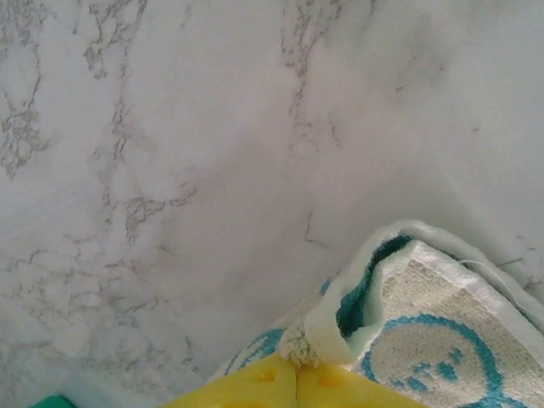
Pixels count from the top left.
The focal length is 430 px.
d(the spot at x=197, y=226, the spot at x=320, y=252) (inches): 2.3
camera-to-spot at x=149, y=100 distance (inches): 6.5
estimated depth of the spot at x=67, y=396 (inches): 15.9
